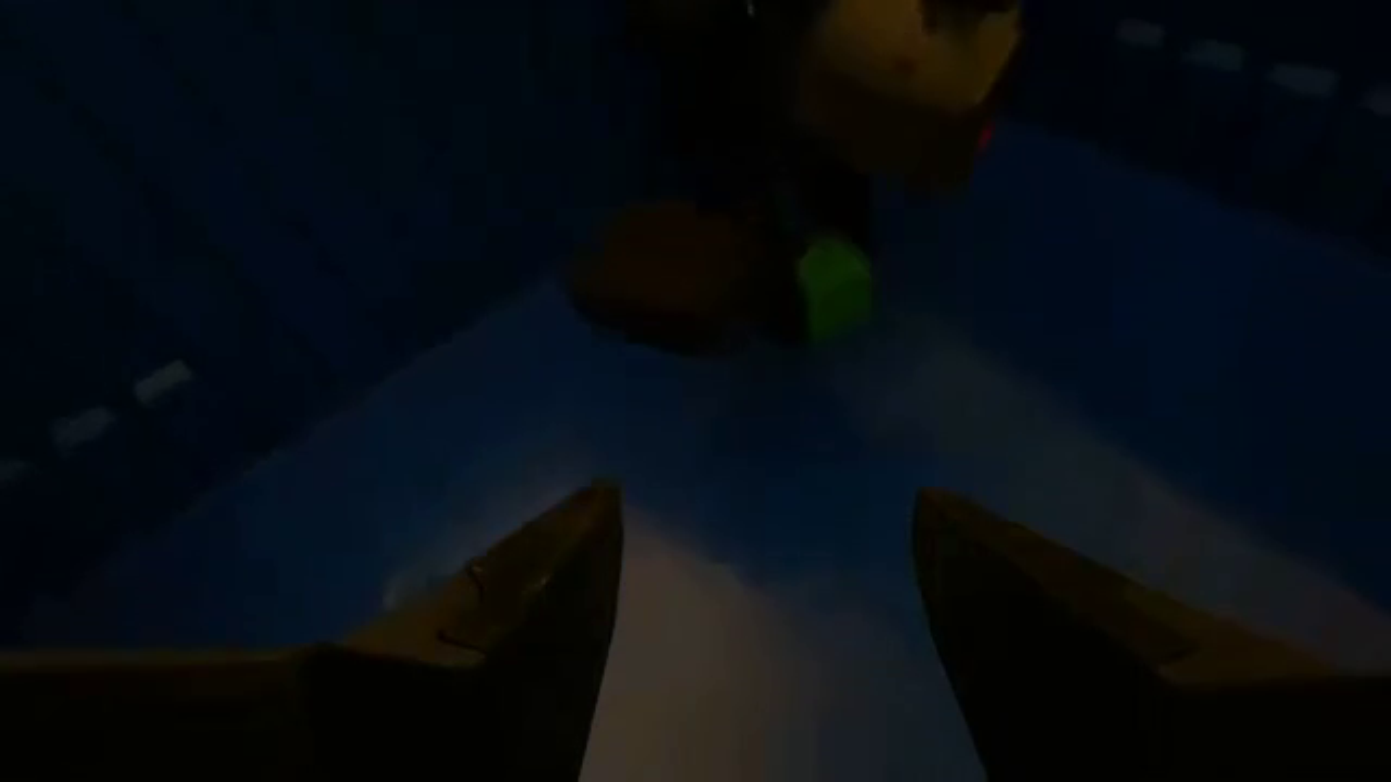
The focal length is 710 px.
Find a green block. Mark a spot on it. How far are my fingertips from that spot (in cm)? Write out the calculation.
Where the fingertips would meet: at (765, 515), depth: about 10.9 cm
Green block: at (833, 268), depth: about 28.9 cm
Ahead = object depth - fingertip depth = 28.9 - 10.9 = 18.0 cm
Right of the fingertips: about 4.5 cm
Down from the fingertips: about -7.1 cm
Distance = sqrt(ahead^2 + right^2 + down^2) = sqrt(18.0^2 + 4.5^2 + (-7.1)^2) = 19.9 cm
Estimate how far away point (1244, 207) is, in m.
0.30
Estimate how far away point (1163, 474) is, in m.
0.24
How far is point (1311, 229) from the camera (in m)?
0.29
